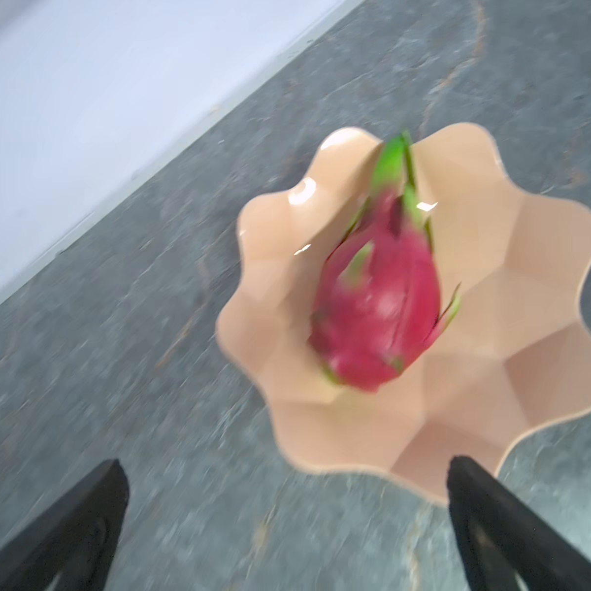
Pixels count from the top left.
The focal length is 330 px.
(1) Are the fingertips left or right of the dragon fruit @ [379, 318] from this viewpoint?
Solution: left
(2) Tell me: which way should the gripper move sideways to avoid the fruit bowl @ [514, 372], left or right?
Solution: left
